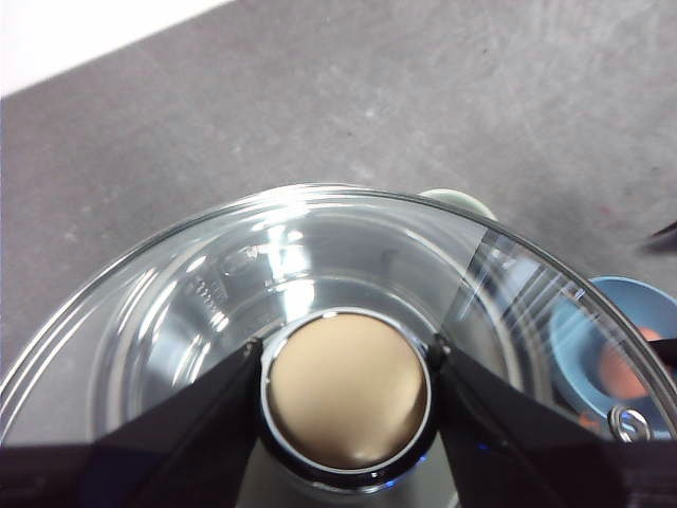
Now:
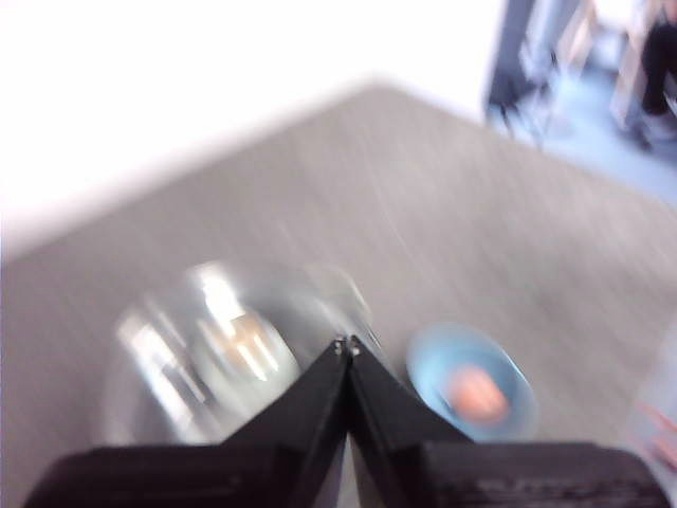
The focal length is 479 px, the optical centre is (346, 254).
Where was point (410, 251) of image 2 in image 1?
[549, 158]
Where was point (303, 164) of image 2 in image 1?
[400, 22]
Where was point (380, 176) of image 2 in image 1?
[507, 44]
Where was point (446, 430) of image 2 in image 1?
on the gripper
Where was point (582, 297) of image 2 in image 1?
out of view
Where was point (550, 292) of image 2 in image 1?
out of view
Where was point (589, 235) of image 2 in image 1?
out of view
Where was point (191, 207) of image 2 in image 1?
[253, 78]
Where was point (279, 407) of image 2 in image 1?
on the gripper
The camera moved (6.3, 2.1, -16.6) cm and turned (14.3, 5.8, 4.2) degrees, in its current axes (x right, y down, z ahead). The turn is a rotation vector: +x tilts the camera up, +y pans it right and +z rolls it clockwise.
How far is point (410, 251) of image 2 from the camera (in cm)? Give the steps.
In image 1: (549, 158)
Lens distortion: small
Corrected for the turn = (549, 158) rotated by (-14.3, -5.8, -4.2) degrees = (487, 268)
Parallax in x = 487 - 410 = 77 px
Pixels from centre = 487 - 346 = 141 px
Depth = (focal length * move right - pixels from centre * move ahead) / parallax = (479 * 6.3 - 141 * (-16.6)) / 77 = (3017.7 - (-2340.6)) / 77 = 5358.3 / 77 = 69.6 cm
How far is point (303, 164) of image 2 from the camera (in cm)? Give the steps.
In image 1: (400, 22)
Lens distortion: small
Corrected for the turn = (400, 22) rotated by (-14.3, -5.8, -4.2) degrees = (337, 156)
Parallax in x = 337 - 303 = 34 px
Pixels from centre = 337 - 346 = -9 px
Depth = (focal length * move right - pixels from centre * move ahead) / parallax = (479 * 6.3 - (-9) * (-16.6)) / 34 = (3017.7 - 149.4) / 34 = 2868.3 / 34 = 84.4 cm
